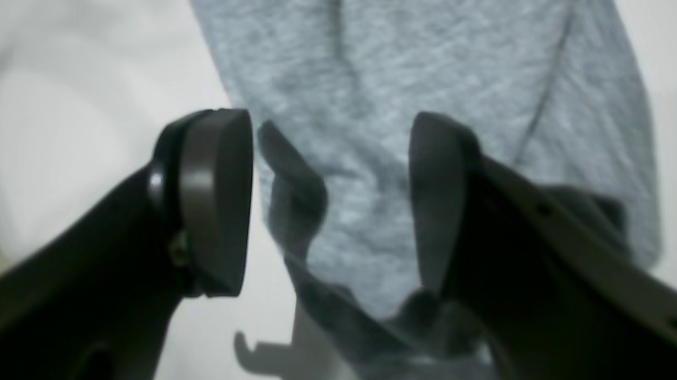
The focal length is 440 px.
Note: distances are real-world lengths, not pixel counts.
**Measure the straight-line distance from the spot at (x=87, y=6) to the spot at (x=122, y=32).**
About 2.3 cm.

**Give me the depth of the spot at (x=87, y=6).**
Approximately 18.4 cm.

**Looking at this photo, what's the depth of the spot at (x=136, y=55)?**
The depth is 17.9 cm.

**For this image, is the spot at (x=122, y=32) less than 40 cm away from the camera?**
Yes

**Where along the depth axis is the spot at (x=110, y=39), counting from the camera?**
Roughly 18.2 cm.

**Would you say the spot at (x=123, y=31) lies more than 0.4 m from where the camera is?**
No

